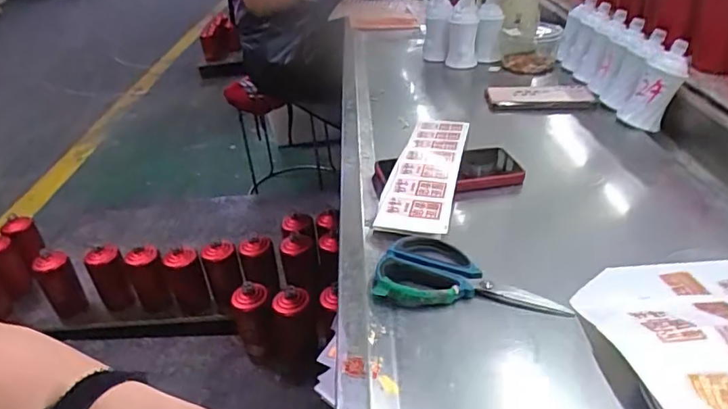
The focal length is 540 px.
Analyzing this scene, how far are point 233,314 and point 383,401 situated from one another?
3.367 feet

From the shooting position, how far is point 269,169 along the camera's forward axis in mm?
2146

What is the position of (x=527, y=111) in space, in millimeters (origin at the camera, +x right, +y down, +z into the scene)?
(265, -151, 878)

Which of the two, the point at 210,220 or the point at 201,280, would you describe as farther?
the point at 210,220

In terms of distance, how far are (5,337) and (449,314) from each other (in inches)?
12.42

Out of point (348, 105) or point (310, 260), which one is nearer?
point (348, 105)

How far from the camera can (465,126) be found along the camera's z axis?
0.753 metres

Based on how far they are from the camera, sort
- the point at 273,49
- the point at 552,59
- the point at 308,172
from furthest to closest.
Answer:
the point at 308,172 → the point at 273,49 → the point at 552,59

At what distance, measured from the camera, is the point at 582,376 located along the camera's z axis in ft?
1.261

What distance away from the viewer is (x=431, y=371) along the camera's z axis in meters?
0.405

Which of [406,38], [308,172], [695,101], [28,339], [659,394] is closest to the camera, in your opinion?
[28,339]

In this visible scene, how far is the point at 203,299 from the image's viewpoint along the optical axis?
1342 mm

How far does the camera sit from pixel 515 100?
34.76 inches

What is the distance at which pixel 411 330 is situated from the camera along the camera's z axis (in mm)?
443

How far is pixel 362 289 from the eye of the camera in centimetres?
47.8

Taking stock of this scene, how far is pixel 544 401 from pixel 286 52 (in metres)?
1.368

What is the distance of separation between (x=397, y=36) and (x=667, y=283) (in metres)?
0.900

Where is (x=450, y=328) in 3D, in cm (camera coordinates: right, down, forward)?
(7.0, 10.2, 44.0)

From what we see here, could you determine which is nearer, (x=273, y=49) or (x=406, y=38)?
(x=406, y=38)

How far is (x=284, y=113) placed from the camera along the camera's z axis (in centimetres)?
191.5

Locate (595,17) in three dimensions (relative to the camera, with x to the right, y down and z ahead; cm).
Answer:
(42.1, -34.0, 98.5)

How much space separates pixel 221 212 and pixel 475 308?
4.588 ft

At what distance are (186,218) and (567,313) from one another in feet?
4.950
